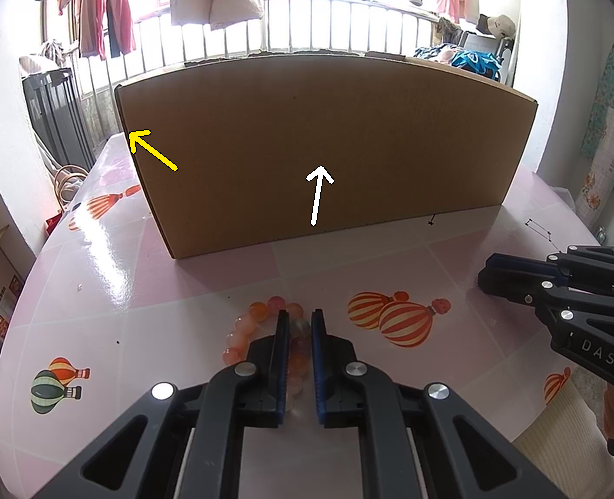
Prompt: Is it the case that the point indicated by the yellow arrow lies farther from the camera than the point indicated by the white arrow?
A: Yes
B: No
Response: B: No

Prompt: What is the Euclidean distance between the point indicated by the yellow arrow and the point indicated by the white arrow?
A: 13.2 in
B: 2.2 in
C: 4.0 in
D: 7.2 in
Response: C: 4.0 in

